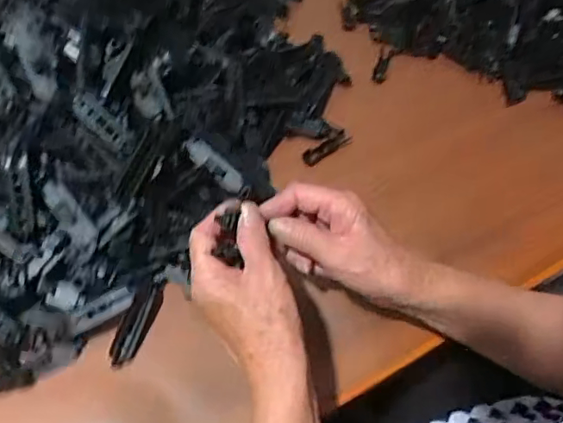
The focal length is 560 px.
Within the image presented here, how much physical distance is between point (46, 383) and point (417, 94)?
1.564 feet

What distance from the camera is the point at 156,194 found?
1.594 feet

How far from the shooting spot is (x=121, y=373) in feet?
1.48

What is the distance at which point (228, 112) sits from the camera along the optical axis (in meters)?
0.55

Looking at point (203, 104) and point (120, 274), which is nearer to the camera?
point (120, 274)

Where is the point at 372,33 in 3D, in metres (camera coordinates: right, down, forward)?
(0.110, -0.215, 0.679)

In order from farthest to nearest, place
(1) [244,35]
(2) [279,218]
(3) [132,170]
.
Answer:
(1) [244,35] > (3) [132,170] > (2) [279,218]

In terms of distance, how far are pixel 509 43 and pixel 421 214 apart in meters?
0.25

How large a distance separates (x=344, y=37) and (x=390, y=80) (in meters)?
0.08

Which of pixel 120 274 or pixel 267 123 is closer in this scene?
pixel 120 274

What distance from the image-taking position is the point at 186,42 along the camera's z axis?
546 mm

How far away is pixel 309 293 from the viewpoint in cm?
49.9

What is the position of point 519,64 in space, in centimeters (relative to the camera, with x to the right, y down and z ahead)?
(27.4, -16.9, 64.2)

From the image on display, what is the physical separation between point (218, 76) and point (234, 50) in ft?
0.12

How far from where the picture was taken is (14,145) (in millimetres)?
439

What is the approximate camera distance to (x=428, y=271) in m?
0.40

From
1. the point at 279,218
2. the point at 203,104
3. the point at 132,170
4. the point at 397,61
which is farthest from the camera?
the point at 397,61

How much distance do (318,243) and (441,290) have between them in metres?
0.10

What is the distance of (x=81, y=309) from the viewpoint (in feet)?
1.51

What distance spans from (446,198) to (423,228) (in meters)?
0.04

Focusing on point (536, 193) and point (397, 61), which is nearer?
point (536, 193)

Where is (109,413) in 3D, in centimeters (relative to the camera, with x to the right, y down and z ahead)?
(-13.3, 15.6, 43.8)

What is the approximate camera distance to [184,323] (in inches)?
18.52
